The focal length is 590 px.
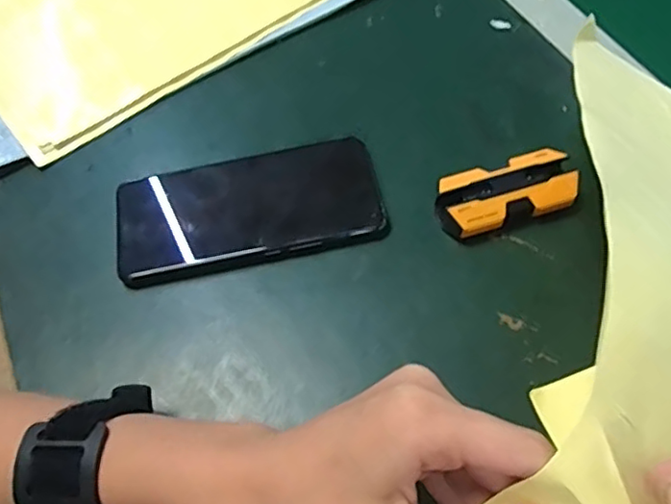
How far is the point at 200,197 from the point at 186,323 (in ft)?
0.260

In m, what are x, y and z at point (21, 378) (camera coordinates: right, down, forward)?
(-0.166, 0.067, 0.315)

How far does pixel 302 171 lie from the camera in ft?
1.199

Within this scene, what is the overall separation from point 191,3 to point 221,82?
0.074m

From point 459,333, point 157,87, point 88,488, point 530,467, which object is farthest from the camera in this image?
point 157,87

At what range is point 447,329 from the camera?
0.319 meters

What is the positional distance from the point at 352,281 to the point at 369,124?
0.117 meters

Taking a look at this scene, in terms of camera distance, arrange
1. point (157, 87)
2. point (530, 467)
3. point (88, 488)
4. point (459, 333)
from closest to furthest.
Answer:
1. point (530, 467)
2. point (88, 488)
3. point (459, 333)
4. point (157, 87)

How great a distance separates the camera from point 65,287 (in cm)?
33.7

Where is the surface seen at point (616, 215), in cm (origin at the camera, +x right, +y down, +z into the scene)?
(11.0, -1.4, 23.2)

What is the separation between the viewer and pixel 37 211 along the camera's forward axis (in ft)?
1.228

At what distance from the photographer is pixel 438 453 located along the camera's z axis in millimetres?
184

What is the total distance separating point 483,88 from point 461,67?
2.5 cm

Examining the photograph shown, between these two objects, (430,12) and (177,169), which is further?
(430,12)

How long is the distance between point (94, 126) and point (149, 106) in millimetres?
39

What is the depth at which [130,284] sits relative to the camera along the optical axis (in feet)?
1.107

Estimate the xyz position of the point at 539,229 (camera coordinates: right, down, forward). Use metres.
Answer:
(0.118, -0.013, 0.343)

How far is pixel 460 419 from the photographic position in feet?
0.611

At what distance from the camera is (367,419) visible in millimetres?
192

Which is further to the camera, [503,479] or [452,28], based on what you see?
[452,28]

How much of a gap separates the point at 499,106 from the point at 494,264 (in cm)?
11.9

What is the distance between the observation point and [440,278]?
33.3 cm

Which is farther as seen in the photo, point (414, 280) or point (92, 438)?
point (414, 280)
